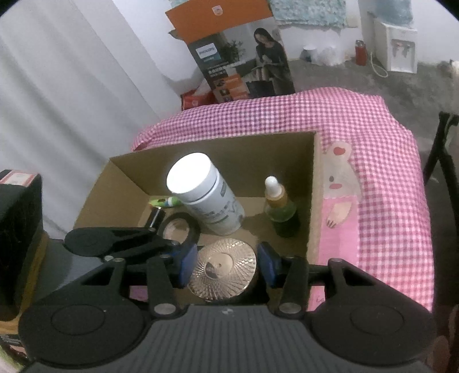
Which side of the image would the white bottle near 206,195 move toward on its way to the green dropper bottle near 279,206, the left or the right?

Right.

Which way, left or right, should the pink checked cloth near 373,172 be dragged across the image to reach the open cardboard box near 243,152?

Left.

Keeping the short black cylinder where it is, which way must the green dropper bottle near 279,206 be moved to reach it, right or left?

Left.

